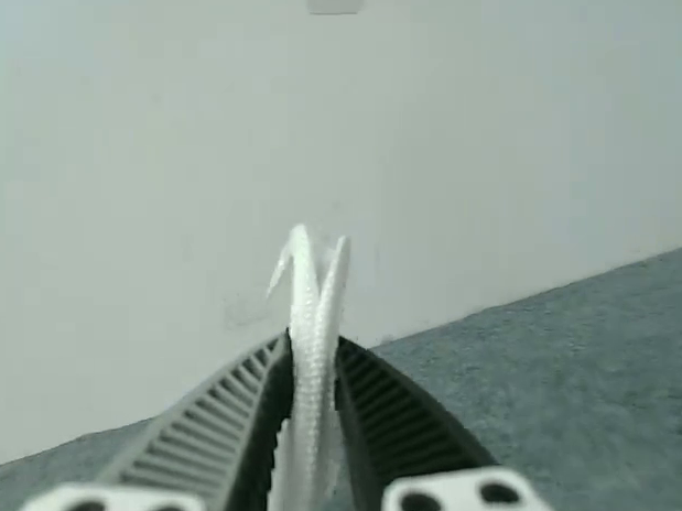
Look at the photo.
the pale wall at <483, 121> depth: 0.48 m
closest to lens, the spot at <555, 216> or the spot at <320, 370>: the spot at <320, 370>
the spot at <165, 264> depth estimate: 0.48 m
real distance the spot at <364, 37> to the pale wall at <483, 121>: 0.14 m
